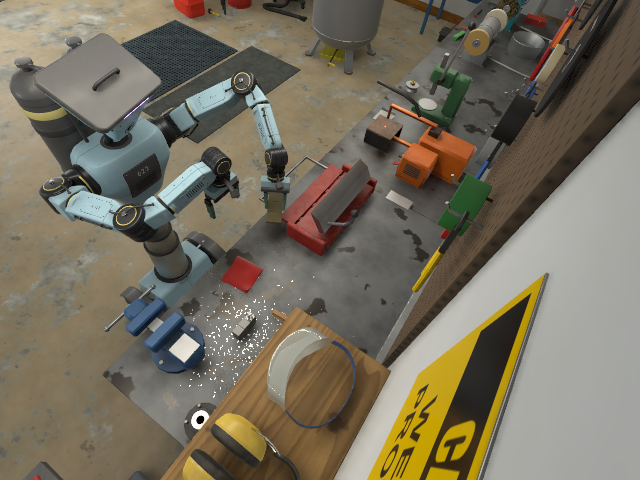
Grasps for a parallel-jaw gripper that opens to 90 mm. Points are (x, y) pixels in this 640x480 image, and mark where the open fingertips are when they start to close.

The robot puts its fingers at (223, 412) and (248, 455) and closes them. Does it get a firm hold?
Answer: No

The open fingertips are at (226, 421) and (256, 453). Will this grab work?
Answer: No

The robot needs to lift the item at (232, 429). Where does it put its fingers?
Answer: [[226, 458], [254, 417]]

